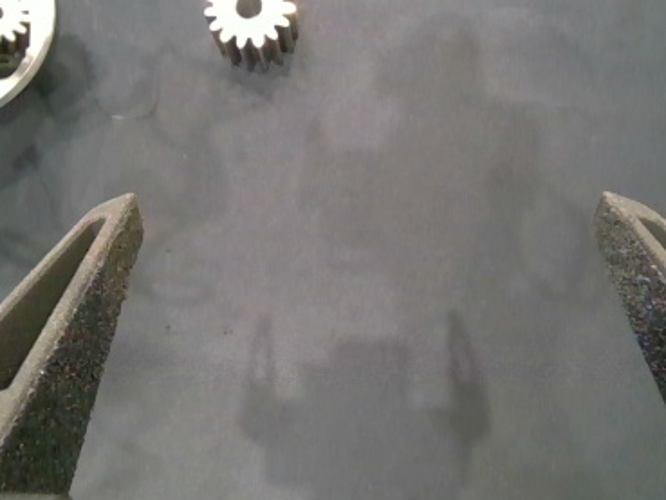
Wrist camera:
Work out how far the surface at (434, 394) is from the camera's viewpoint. 319 mm
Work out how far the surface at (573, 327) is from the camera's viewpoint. 321 mm
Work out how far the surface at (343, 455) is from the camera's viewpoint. 316 mm
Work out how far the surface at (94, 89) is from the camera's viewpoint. 348 mm
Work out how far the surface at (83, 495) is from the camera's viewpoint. 317 mm
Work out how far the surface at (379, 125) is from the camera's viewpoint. 339 mm
